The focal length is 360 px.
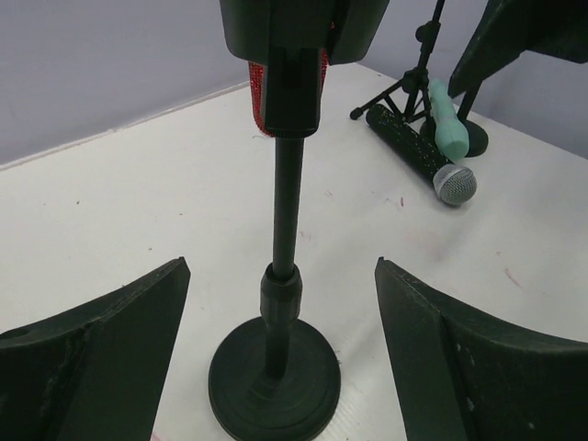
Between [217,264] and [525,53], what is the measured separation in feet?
2.06

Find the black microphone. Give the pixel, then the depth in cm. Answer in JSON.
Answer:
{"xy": [409, 148], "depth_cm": 52.0}

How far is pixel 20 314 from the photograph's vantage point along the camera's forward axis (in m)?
0.33

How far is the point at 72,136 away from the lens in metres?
0.53

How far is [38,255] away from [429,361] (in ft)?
1.37

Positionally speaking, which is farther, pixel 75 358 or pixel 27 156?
pixel 27 156

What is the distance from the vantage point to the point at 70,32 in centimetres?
46.0

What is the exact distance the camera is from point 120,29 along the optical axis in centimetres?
50.0

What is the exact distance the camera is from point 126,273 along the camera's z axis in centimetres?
36.8

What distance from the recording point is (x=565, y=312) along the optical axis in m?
0.37

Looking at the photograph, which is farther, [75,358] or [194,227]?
[194,227]

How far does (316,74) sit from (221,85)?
2.058 feet

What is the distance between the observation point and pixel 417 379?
102mm

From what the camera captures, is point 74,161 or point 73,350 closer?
point 73,350

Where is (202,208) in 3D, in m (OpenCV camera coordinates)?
(-0.115, -0.021, 0.443)

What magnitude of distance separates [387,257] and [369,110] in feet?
0.96

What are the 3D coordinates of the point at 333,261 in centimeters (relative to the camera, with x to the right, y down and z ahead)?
(4.0, 4.0, 39.6)

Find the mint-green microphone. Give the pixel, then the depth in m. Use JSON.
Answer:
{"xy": [446, 120], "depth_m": 0.535}

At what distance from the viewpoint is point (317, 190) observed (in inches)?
18.91

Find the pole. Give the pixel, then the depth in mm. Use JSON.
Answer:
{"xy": [287, 211], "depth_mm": 159}
